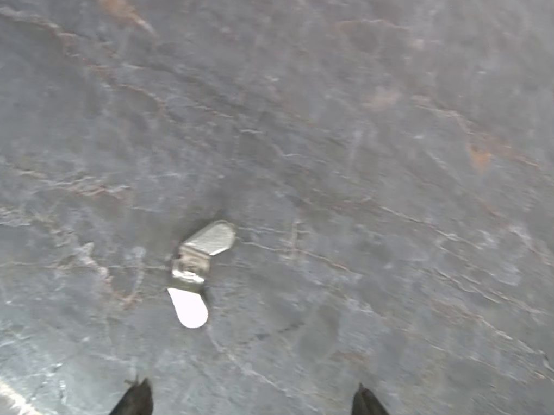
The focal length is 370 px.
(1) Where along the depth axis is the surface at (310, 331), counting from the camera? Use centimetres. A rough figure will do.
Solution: 21
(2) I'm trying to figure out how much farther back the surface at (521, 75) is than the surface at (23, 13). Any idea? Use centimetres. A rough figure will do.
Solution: 9
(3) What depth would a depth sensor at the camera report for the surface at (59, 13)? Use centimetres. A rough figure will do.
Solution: 18
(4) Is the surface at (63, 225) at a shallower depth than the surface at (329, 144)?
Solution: Yes.
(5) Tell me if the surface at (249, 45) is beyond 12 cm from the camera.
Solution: Yes.
